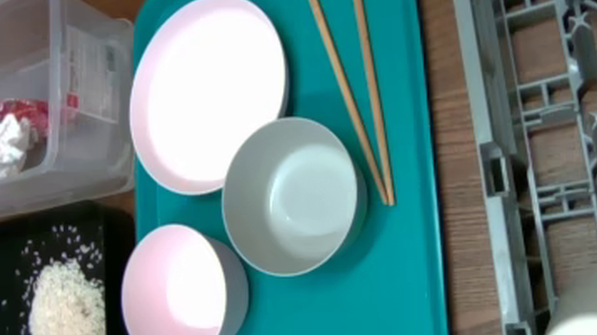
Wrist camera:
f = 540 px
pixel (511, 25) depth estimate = 379 mm
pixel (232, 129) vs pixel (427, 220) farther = Pixel (232, 129)
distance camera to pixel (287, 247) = 445 mm
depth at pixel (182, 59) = 544 mm
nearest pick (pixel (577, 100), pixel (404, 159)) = Pixel (577, 100)
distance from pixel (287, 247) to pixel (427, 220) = 120 mm
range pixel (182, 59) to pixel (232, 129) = 97 mm
